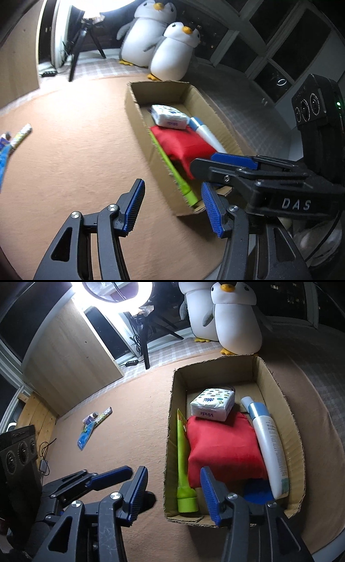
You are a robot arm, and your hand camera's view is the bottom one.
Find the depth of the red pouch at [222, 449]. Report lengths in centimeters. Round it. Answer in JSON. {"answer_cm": 15}
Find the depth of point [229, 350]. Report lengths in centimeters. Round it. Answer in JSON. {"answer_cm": 31}
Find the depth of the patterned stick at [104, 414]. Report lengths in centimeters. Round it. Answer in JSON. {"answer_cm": 40}
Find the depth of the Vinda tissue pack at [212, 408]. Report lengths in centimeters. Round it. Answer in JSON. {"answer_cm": 19}
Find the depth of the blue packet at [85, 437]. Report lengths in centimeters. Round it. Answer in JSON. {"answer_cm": 39}
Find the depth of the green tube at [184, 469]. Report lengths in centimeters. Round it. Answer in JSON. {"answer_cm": 17}
